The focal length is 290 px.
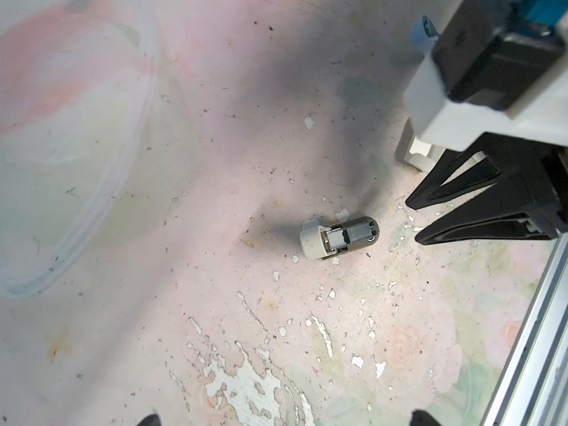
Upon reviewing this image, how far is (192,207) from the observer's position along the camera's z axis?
268 millimetres

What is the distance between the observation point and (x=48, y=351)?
222 mm

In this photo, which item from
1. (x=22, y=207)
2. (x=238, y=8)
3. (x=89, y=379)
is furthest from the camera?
(x=238, y=8)

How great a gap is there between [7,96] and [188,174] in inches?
6.11

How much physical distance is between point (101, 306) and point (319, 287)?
188 mm

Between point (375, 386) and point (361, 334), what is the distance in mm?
48

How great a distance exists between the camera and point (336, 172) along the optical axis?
302mm

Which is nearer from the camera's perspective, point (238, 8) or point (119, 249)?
point (119, 249)

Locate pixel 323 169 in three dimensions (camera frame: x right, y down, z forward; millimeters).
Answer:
(39, -38, 300)

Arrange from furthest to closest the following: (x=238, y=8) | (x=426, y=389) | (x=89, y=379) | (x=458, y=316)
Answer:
(x=238, y=8) > (x=458, y=316) > (x=426, y=389) > (x=89, y=379)

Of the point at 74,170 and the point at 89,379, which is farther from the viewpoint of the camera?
the point at 74,170

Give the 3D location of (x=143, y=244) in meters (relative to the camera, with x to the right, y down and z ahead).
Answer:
(-0.122, 0.027, 0.253)

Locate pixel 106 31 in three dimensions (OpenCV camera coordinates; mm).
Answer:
(-160, -150, 289)

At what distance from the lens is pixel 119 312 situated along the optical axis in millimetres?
238

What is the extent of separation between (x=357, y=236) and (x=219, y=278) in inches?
4.99

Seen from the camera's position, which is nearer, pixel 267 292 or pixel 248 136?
pixel 267 292

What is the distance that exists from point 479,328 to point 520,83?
0.268 meters

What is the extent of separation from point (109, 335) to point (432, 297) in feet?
0.994

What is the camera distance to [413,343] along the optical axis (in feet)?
0.918

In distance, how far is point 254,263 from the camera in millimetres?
267

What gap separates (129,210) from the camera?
25.8cm

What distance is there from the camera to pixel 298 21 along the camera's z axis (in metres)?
0.330

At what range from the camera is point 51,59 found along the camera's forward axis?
274 mm
